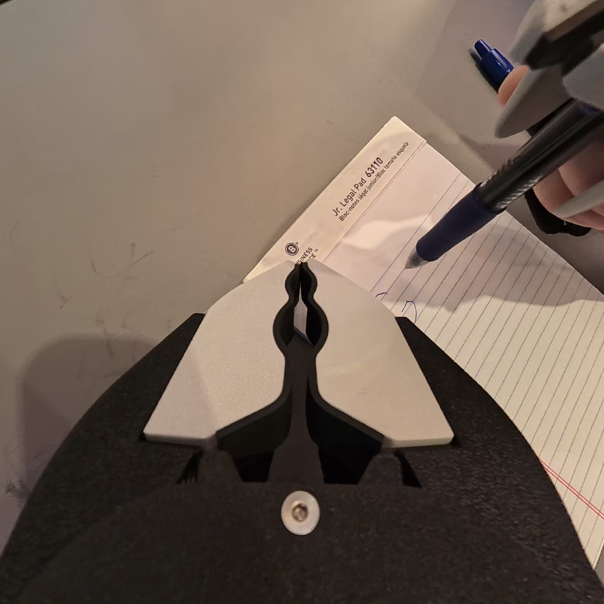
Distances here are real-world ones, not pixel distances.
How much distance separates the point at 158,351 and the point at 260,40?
0.180 m

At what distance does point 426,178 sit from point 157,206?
0.140m

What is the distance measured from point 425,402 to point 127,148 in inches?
6.34

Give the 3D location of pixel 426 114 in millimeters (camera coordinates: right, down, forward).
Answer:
(73, -111, 184)

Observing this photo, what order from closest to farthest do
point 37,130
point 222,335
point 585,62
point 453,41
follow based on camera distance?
1. point 585,62
2. point 222,335
3. point 37,130
4. point 453,41

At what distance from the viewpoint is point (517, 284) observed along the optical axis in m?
0.175

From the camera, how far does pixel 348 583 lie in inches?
1.76

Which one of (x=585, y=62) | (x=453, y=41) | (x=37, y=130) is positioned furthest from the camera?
(x=453, y=41)

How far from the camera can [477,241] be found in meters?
0.175

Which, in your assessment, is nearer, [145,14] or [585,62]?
[585,62]

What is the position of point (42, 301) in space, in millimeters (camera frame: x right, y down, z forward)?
(-103, -1, 130)

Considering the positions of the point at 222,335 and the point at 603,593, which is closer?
the point at 603,593

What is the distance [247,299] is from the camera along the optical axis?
0.337ft

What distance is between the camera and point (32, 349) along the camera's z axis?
12.7 cm

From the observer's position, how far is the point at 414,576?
4.5cm

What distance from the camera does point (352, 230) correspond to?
0.530 feet

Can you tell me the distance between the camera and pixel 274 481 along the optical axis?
14.0 centimetres

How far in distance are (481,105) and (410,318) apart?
0.146 metres

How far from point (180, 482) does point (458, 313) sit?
5.85 inches

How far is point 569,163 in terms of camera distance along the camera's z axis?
0.378 ft

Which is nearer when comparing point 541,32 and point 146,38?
point 541,32

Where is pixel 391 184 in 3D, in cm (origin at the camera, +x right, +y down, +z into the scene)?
(4.8, -6.4, 17.1)
